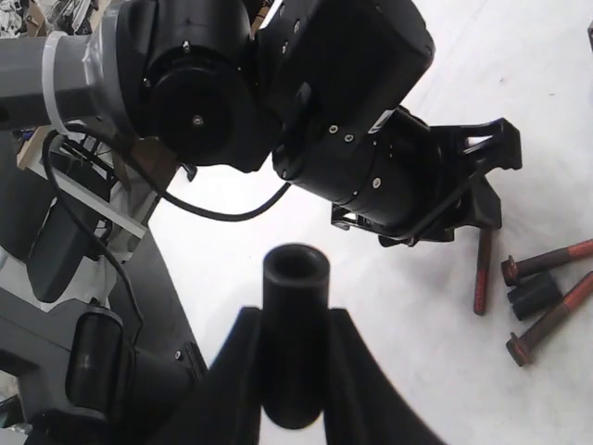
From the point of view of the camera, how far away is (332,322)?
0.108 meters

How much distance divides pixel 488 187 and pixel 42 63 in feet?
0.859

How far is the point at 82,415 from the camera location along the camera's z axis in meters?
0.353

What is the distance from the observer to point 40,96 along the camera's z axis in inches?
9.02

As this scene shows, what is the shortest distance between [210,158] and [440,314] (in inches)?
8.59

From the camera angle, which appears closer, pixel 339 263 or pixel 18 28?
pixel 339 263

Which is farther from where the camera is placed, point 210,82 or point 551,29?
point 551,29

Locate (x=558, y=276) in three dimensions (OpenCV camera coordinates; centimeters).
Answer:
(15.9, 4.9, 29.4)

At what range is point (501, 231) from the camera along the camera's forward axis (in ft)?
1.145

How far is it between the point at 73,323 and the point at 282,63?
1.053 feet

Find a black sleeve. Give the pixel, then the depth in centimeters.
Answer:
(295, 316), 10.0 centimeters

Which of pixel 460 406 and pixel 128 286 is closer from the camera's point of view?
pixel 460 406

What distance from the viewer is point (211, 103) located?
20.6 cm

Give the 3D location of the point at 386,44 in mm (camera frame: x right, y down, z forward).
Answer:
(31, -62, 183)

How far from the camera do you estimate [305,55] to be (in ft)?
0.614

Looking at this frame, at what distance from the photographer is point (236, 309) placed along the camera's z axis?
1.664 feet

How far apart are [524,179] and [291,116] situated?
22.9cm

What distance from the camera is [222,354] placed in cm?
9.4
